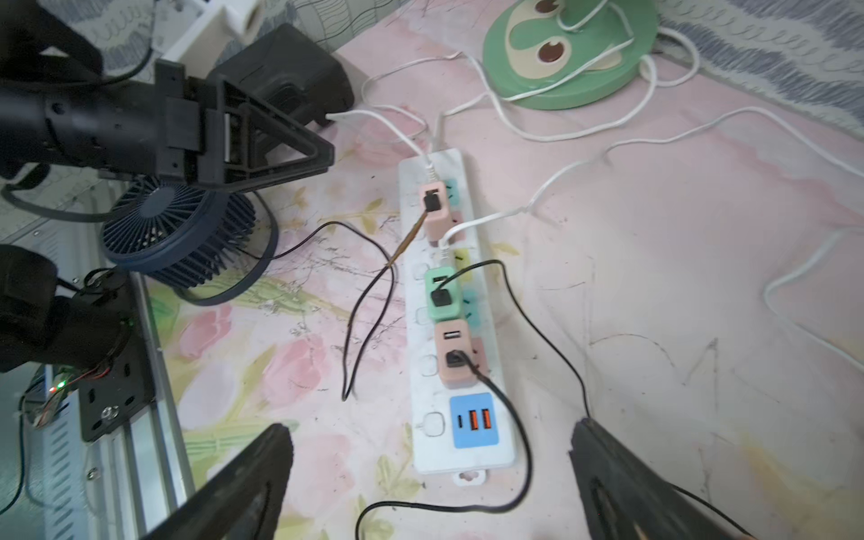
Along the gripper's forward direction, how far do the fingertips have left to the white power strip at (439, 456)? 8.3cm or so.
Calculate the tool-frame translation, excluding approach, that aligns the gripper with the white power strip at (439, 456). You'd move 0.8cm right and 13.5cm down.
